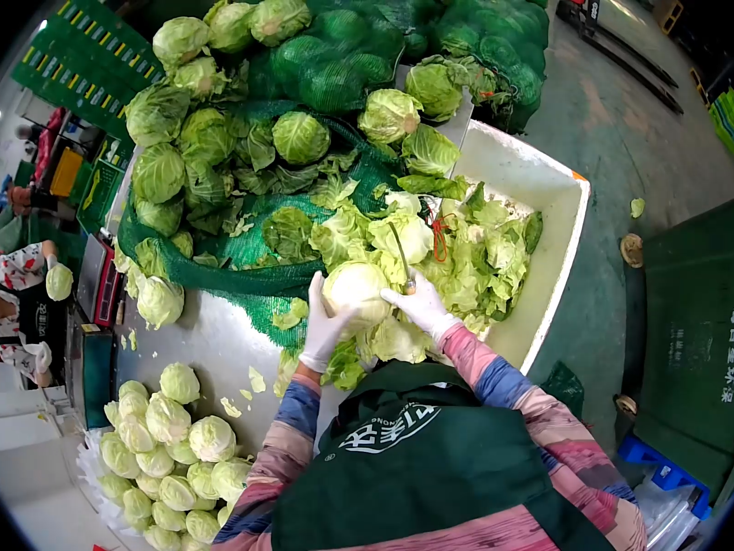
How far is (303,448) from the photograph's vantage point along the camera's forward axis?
0.342 m

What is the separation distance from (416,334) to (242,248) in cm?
47.1

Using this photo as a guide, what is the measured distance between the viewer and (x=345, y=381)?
0.574 m

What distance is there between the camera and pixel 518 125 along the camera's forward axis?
91.4 centimetres

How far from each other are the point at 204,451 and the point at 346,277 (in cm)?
54.4

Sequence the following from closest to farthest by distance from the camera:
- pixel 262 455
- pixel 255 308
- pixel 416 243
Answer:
1. pixel 262 455
2. pixel 416 243
3. pixel 255 308

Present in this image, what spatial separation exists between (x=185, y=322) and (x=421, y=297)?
2.169 ft

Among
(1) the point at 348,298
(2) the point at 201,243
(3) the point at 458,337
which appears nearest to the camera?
(3) the point at 458,337

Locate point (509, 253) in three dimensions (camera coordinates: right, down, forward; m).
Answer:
(0.445, -0.072, 0.801)

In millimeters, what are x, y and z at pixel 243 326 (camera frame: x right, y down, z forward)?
(-303, 125, 637)

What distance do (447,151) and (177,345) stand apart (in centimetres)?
90.5

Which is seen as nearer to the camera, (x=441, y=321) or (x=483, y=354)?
(x=483, y=354)

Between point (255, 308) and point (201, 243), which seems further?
point (201, 243)

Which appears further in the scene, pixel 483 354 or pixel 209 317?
pixel 209 317

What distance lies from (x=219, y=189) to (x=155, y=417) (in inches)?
22.01

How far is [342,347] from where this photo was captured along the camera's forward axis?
22.93 inches

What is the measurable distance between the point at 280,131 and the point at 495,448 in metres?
0.668

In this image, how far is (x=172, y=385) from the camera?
1.794 ft

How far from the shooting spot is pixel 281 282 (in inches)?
21.28

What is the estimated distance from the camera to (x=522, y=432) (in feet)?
0.718

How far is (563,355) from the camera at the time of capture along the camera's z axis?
1180 millimetres

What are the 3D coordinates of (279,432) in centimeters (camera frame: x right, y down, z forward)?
(-12.4, 22.2, 34.2)

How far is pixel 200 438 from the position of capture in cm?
50.0
